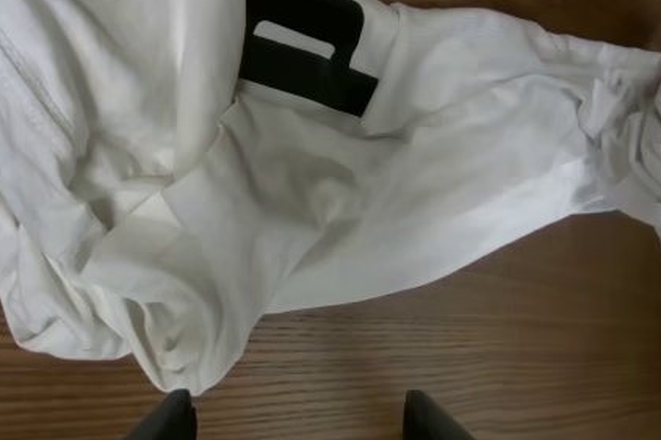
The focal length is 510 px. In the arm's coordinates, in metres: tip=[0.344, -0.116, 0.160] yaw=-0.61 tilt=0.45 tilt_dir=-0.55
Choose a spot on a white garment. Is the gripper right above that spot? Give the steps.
White garment: at (199, 202)
Spot straight below the gripper: (151, 185)
Gap right in the picture ≈ 0.020 m
Gap up in the picture ≈ -0.011 m
Picture right, in the arm's axes = (cos(yaw), sin(yaw)) = (cos(-0.61), sin(-0.61)) = (0.820, -0.573)
Picture up, in the arm's axes = (-sin(yaw), cos(yaw)) = (0.573, 0.820)
Move = gap right × picture right + gap up × picture up = 0.020 × (0.820, -0.573) + (-0.011) × (0.573, 0.820) = (0.010, -0.020) m
New position = tip + move = (0.344, -0.116) + (0.010, -0.020) = (0.354, -0.136) m
Distance to move = √(0.010² + (-0.020)²) = 0.022 m
Lined up (within 0.02 m)? 0.022 ≥ 0.02, so no
